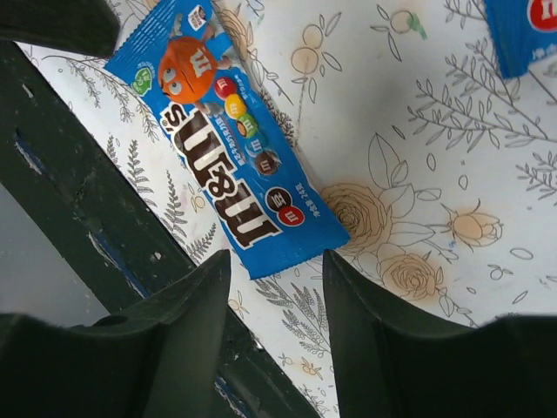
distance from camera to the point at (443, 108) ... 13.7 centimetres
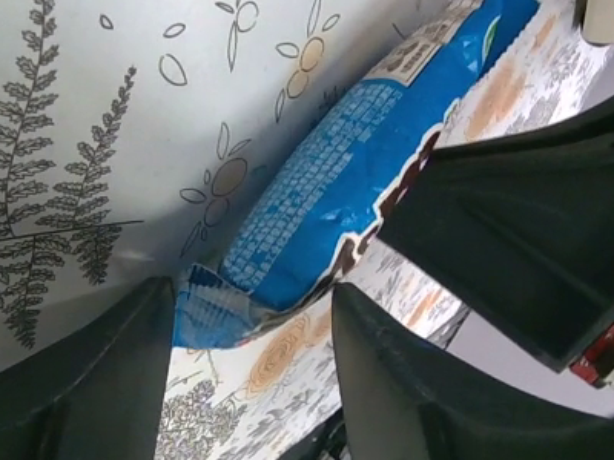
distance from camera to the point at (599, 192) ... 17.3 centimetres
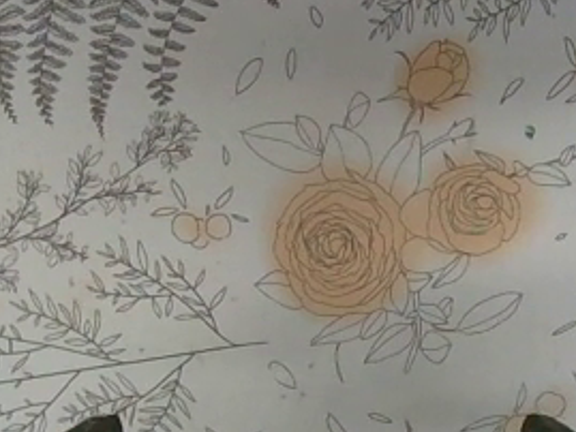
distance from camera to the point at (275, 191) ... 25.7 centimetres
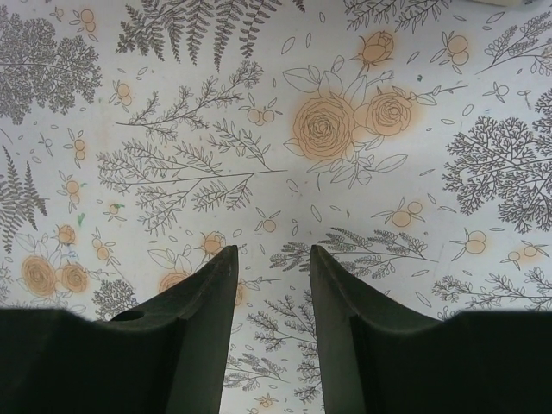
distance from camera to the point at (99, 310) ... 29.9 centimetres
